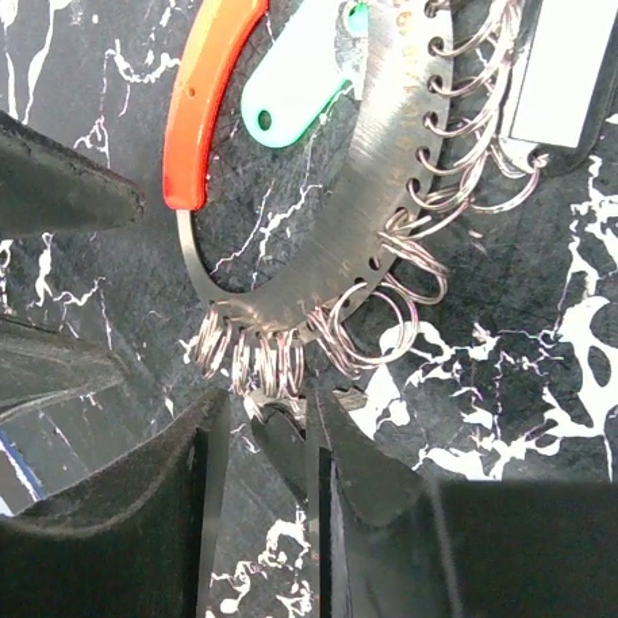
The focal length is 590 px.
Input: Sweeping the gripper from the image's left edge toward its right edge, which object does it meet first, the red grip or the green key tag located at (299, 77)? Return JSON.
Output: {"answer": "the red grip"}
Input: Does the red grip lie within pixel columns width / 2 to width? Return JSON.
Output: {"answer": "no"}
